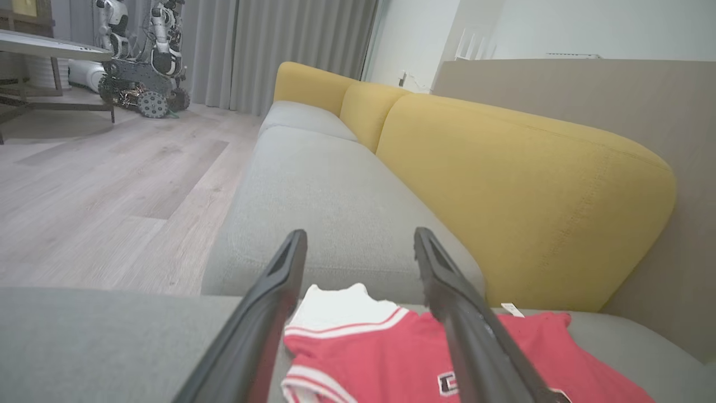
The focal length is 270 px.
What's the range from the camera to point (450, 160)? Use cm.
It's 85.4cm away.
Judging from the image, how far is point (596, 14) from point (396, 375)? Use cm.
My estimate is 152.8cm.
Can you tell how far point (290, 148) is from the camera? Use cm.
Its depth is about 97.7cm.
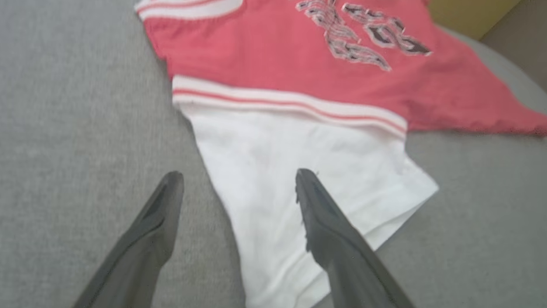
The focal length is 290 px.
What's the range from the camera to point (544, 248)? Use cm.
It's 24.4cm away.
Judging from the image, how far is point (306, 183) from point (544, 248)? Use cm.
My estimate is 25.9cm.
Can you tell how far point (185, 281) is from the camera? Use cm.
Its depth is about 11.8cm.
